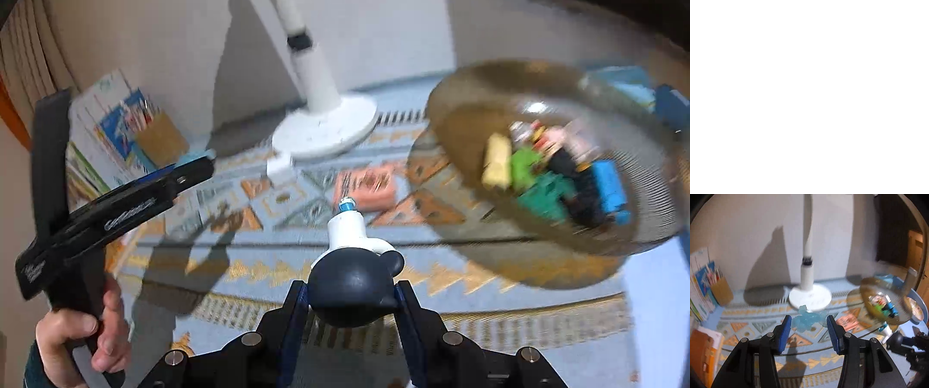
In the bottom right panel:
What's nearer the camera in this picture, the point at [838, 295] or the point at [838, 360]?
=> The point at [838, 360]
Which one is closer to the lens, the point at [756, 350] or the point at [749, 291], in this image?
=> The point at [756, 350]
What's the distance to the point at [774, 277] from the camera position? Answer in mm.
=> 378 mm
